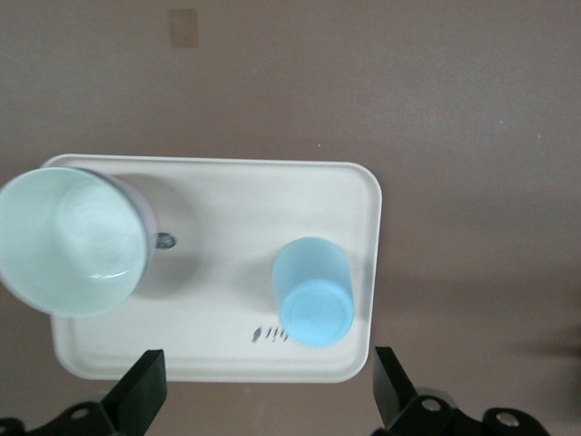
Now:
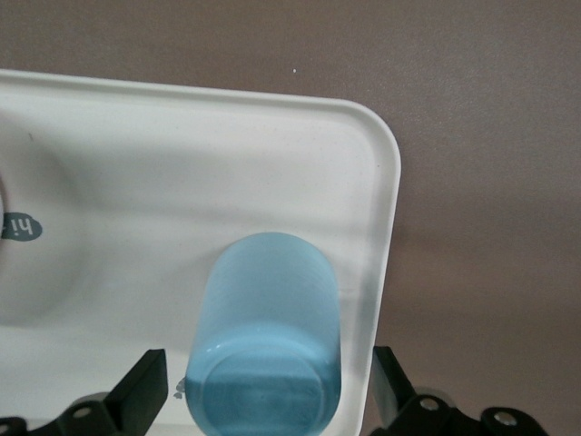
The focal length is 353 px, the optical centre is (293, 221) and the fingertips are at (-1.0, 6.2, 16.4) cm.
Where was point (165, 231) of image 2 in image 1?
[247, 239]
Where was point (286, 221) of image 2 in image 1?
[317, 230]
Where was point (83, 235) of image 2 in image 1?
[199, 244]
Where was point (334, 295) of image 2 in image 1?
[348, 269]
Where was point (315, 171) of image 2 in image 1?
[332, 201]
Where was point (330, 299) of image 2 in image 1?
[347, 269]
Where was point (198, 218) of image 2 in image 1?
[266, 231]
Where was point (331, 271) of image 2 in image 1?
[345, 258]
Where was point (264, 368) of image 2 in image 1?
[317, 299]
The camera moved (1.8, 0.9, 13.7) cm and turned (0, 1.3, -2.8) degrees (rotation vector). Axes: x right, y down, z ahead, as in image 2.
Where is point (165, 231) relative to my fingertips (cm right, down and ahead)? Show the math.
Same point in image 1: (247, 239)
Lens distortion: small
With the camera's turn undone = (247, 239) rotated by (0, -1.3, 2.8) degrees = (238, 237)
Shift in x = 238 - 165 = 73 px
Pixels from centre = 238 - 293 = -55 px
Depth = (focal length × move right - pixels from centre × move ahead) / shift = (353 × 1.8 - (-55) × 13.7) / 73 = (635.4 - (-753.5)) / 73 = 1388.9 / 73 = 19.0 cm
Right of the camera = (x - centre x) × depth / focal length = (165 - 293) × 19.0 / 353 = -6.9 cm
Down from the camera = (y - centre y) × depth / focal length = (231 - 221) × 19.0 / 353 = 0.5 cm
From the fingertips = (right, down, depth) - fingertips = (-6.9, 0.5, 19.0) - (-1.0, 6.2, 16.4) = (-5.9, -5.7, 2.6) cm
Between the fingers? no
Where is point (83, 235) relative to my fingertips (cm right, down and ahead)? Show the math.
Same point in image 1: (199, 244)
Lens distortion: small
With the camera's turn undone = (199, 244) rotated by (0, -1.3, 2.8) degrees = (189, 239)
Shift in x = 189 - 83 = 106 px
Pixels from centre = 189 - 293 = -104 px
Depth = (focal length × move right - pixels from centre × move ahead) / shift = (353 × 1.8 - (-104) × 13.7) / 106 = (635.4 - (-1424.8)) / 106 = 2060.2 / 106 = 19.4 cm
Right of the camera = (x - centre x) × depth / focal length = (83 - 293) × 19.4 / 353 = -11.5 cm
Down from the camera = (y - centre y) × depth / focal length = (235 - 221) × 19.4 / 353 = 0.8 cm
From the fingertips = (right, down, depth) - fingertips = (-11.5, 0.8, 19.4) - (-1.0, 6.2, 16.4) = (-10.5, -5.4, 3.0) cm
Between the fingers? no
